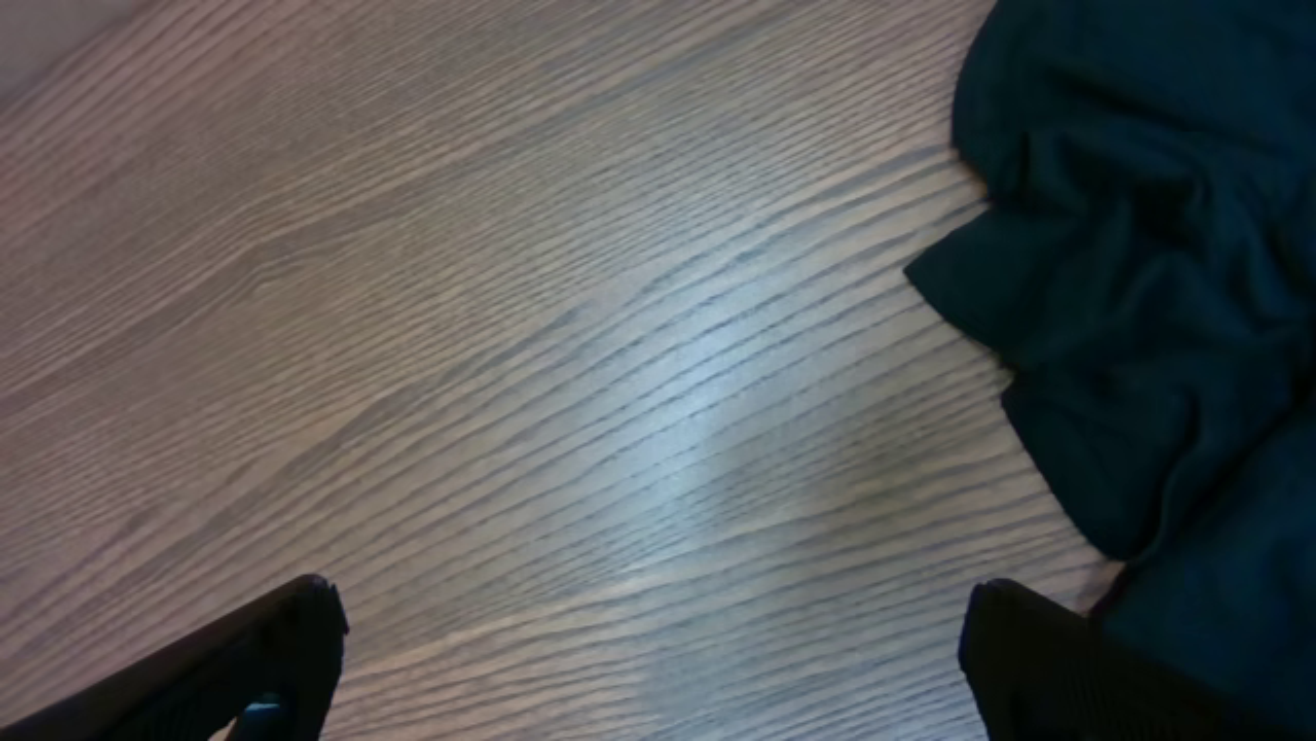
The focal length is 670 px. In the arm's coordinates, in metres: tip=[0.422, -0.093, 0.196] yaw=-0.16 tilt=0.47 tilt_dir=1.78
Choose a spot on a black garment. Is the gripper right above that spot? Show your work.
Black garment: at (1125, 276)
Going straight down, the gripper lands at: (737, 449)
Offset right in the picture: about 0.145 m
Offset up in the picture: about 0.071 m
Picture right, in the arm's axes = (cos(yaw), sin(yaw)) = (cos(-0.16), sin(-0.16)) = (0.987, -0.159)
Picture up, in the arm's axes = (-sin(yaw), cos(yaw)) = (0.159, 0.987)
Move = offset right * picture right + offset up * picture up = 0.145 * (0.987, -0.159) + 0.071 * (0.159, 0.987) = (0.154, 0.047) m
Goal = tip + move = (0.422, -0.093) + (0.154, 0.047) = (0.576, -0.046) m
Distance to move = sqrt(0.154^2 + 0.047^2) = 0.161 m
Lined up (within 0.02 m)? 0.161 >= 0.02, so no
